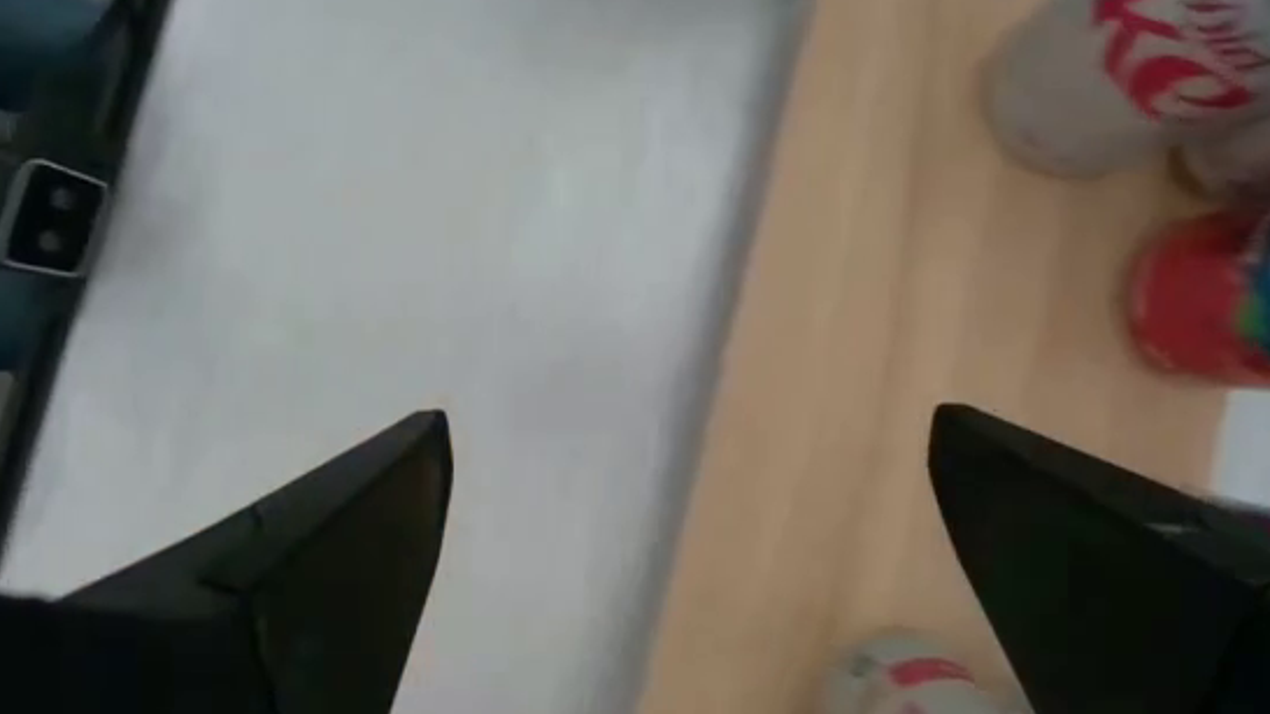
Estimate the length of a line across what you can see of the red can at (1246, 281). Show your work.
Physical size ≈ 5.7 cm
Edges: (1246, 210), (1246, 384)
Apparent size = 384 - 210 = 174 px
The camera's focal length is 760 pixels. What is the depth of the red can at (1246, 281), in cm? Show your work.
Depth = focal length × physical size / apparent size = 760 × 5.7 / 174 = 24.9 cm
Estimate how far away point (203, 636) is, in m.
0.051
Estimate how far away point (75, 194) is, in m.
0.305
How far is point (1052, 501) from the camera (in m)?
0.084
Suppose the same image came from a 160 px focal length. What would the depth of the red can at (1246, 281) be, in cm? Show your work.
Depth = focal length × physical size / apparent size = 160 × 5.7 / 174 = 5.2 cm
